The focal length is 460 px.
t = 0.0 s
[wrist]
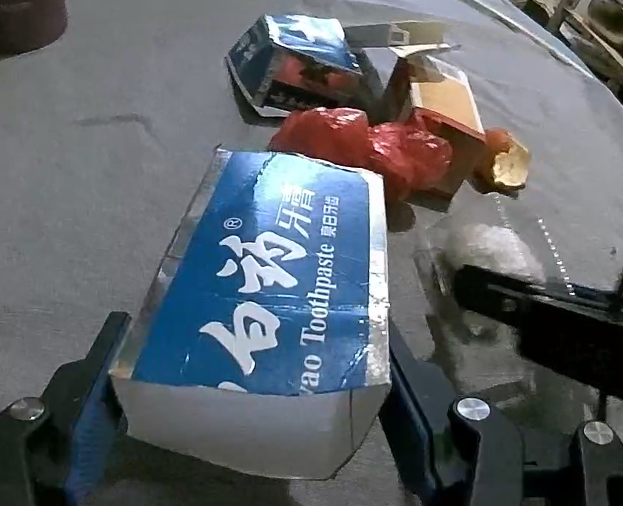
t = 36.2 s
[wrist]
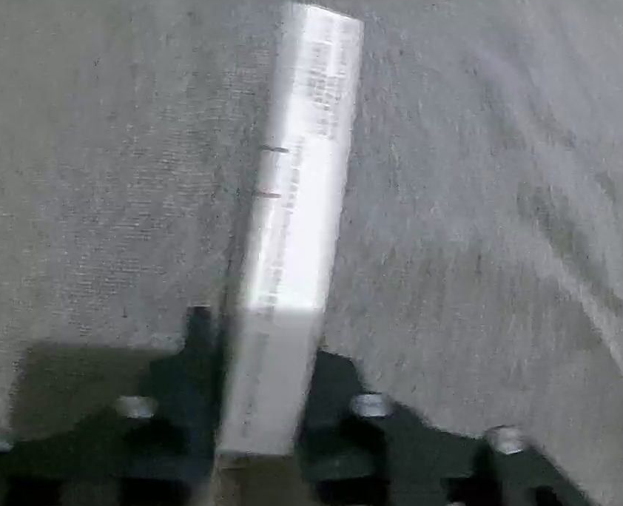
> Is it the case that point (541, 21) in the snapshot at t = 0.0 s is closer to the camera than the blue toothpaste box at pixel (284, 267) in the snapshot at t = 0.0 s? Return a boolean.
false
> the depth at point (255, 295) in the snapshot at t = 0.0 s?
about 10.0 cm
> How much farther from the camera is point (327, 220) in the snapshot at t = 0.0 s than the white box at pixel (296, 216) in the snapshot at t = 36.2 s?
4.3 cm
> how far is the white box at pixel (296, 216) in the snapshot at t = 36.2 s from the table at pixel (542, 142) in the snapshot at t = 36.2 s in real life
about 11.0 cm
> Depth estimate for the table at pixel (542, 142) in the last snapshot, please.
about 14.1 cm
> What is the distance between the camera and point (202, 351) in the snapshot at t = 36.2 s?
about 8.9 cm
